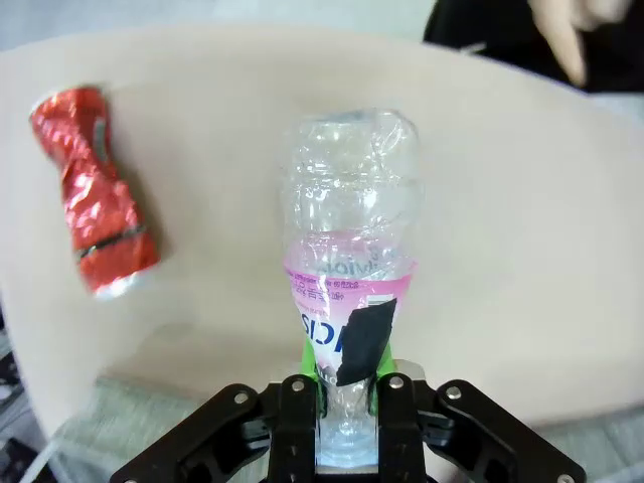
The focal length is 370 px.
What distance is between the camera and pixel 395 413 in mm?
94

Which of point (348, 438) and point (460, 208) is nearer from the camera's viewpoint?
point (348, 438)

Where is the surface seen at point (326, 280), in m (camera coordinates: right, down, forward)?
(0.000, 0.009, 0.105)

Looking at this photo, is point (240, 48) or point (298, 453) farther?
point (240, 48)

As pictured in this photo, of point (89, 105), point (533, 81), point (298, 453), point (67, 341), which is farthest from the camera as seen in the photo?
point (67, 341)

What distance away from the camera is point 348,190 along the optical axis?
4.18 inches

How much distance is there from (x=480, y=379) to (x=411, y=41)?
0.245 metres

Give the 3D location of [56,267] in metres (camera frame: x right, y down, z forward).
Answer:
(-0.210, 0.015, 0.230)

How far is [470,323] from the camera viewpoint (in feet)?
0.787

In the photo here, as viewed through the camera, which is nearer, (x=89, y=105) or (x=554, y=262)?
(x=89, y=105)

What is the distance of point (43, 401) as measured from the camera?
0.897 feet

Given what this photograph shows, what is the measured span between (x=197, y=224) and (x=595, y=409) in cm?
40.0

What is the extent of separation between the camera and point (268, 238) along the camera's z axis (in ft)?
0.730

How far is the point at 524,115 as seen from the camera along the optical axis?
0.648ft

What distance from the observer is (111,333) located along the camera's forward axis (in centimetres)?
24.5

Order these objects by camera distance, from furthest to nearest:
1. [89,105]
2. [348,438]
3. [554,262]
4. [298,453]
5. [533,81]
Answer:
[554,262] > [533,81] > [89,105] > [348,438] > [298,453]

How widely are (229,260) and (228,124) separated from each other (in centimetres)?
8.5

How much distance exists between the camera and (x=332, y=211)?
0.107 meters

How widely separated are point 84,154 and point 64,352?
0.195m

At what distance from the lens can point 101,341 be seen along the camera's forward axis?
24.8 cm

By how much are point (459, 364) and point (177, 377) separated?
216mm

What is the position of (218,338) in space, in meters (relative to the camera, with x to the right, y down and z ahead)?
(-0.075, 0.064, 0.244)

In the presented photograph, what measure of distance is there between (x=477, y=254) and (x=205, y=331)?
0.632 ft
